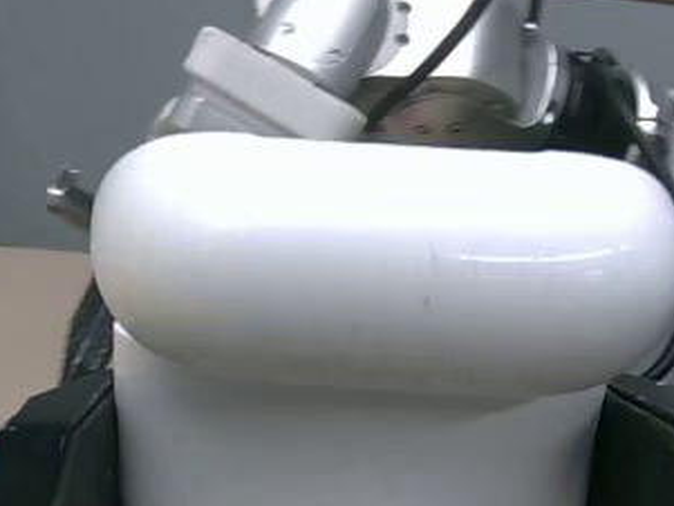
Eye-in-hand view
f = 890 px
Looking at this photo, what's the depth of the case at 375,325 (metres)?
about 0.074 m
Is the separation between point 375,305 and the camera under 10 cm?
yes
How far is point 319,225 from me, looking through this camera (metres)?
about 0.074 m
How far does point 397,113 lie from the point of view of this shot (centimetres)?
about 33.1 cm
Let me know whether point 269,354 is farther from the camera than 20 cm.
no
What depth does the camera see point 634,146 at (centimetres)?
about 37.6 cm
